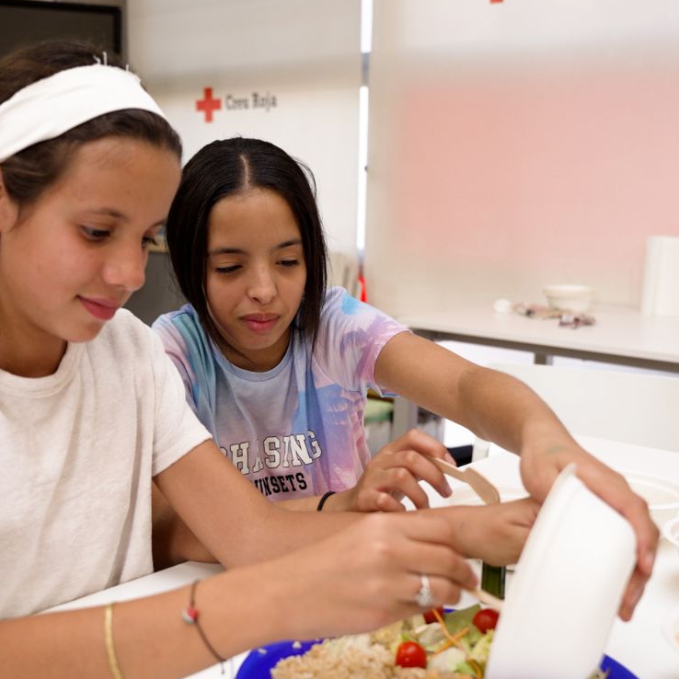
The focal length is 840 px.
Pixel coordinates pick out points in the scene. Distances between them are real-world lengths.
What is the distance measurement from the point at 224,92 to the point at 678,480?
13.2 ft

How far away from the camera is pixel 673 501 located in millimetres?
1266

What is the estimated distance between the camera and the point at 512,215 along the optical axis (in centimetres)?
376

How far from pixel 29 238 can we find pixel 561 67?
10.2 ft

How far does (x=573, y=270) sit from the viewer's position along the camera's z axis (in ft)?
11.7

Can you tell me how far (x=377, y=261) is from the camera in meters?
4.35

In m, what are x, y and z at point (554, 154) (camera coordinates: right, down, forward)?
(0.92, -0.79, 3.58)

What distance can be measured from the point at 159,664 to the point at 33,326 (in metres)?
0.46

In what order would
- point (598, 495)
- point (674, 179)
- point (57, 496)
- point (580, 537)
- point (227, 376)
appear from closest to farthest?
point (580, 537)
point (598, 495)
point (57, 496)
point (227, 376)
point (674, 179)

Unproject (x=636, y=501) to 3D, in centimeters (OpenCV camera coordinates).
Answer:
(26, 14, 73)

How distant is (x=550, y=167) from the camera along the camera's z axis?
11.8ft

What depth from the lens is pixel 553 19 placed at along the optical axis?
3.53 metres

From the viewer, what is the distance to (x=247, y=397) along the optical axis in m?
1.55

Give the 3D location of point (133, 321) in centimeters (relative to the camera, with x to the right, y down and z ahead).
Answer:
(-29, -3, 120)

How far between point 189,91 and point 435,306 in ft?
7.14

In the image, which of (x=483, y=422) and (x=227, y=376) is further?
(x=227, y=376)

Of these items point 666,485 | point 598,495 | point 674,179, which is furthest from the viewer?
point 674,179

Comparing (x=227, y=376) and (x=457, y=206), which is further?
(x=457, y=206)

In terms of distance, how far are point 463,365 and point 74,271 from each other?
70cm

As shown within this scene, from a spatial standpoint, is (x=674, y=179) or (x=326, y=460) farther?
(x=674, y=179)

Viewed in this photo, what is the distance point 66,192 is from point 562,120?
3.05 m

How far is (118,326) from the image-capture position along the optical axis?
116 cm

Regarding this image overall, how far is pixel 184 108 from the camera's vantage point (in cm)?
517
